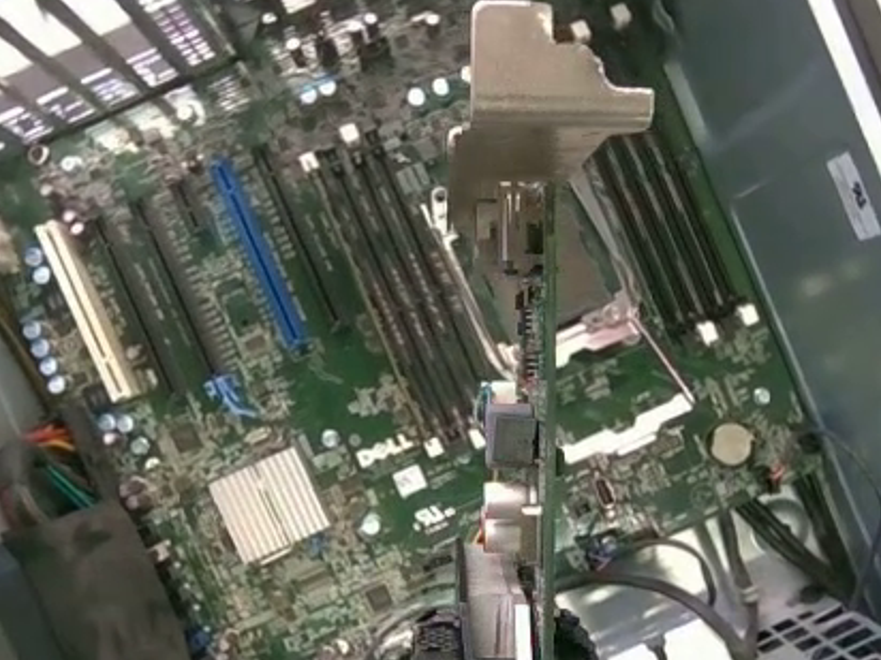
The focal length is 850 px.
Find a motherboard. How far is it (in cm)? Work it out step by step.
Pixel: (259, 306)
Edge pixels: (91, 424), (693, 152)
Size in pixels = sqrt((693 - 91)^2 + (424 - 152)^2) = 661 px
True size ≈ 30.6 cm
Depth = focal length * true size / size in pixels = 850 * 30.6 / 661 = 39.3 cm
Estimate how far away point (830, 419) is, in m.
0.38
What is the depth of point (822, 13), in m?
0.25
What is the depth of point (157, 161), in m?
0.39
